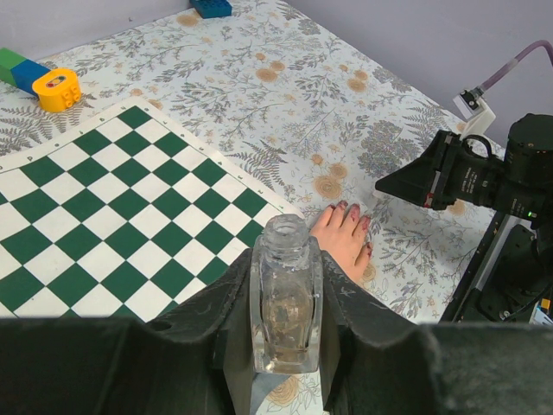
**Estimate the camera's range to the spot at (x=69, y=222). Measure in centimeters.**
About 45.1cm.

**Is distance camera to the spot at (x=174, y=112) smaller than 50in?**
Yep.

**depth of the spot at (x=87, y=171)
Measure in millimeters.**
About 496mm.

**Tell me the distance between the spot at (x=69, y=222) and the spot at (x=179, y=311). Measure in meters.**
About 0.428m.

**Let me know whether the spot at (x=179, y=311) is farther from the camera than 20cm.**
Nope.

